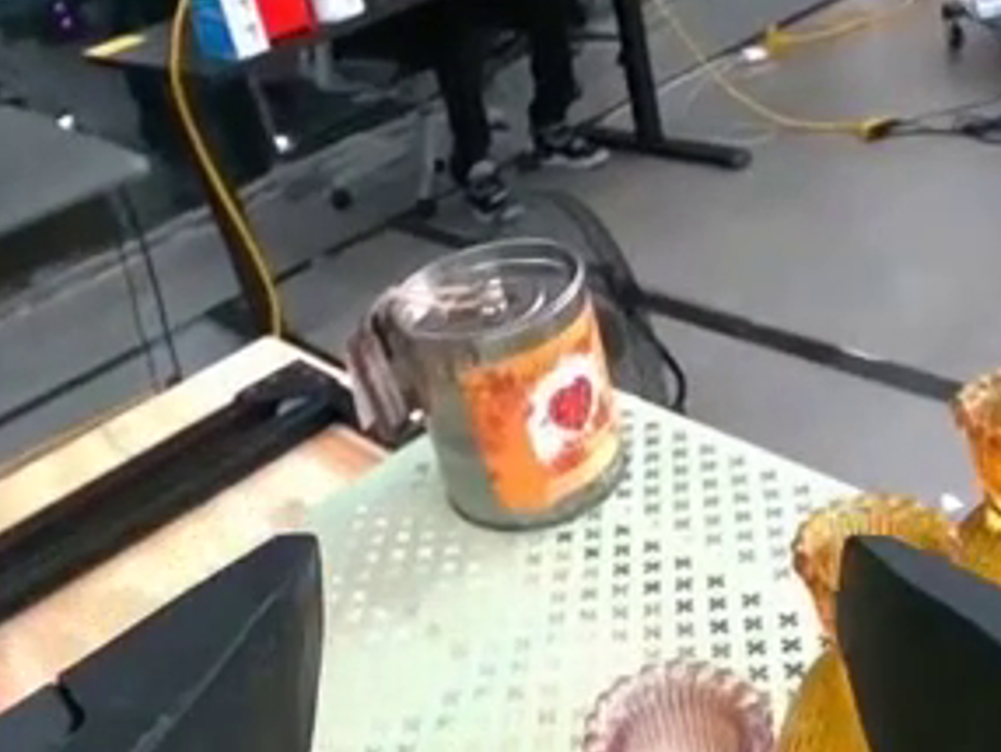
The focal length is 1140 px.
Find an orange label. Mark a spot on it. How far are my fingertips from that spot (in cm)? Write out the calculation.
Where the fingertips would meet: pixel (604, 573), depth ~ 10.9 cm
Orange label: pixel (537, 396), depth ~ 41.8 cm
Forward = object depth - fingertip depth = 41.8 - 10.9 = 30.9 cm
Right of the fingertips ~ 0.5 cm
Down from the fingertips ~ -1.2 cm
Distance = sqrt(forward**2 + right**2 + down**2) = sqrt(30.9**2 + 0.5**2 + (-1.2)**2) = 30.9 cm
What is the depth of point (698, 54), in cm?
395.7
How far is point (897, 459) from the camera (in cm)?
194.3
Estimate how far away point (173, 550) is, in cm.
74.1
